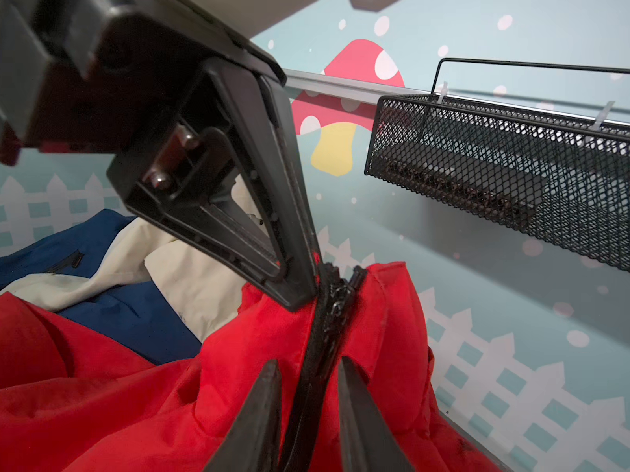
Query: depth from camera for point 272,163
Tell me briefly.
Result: Approximately 9.3 cm.
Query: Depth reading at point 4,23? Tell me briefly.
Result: Depth: 5.9 cm.
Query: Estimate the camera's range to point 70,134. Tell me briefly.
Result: Around 7.6 cm.
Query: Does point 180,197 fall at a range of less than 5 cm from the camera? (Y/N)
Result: N
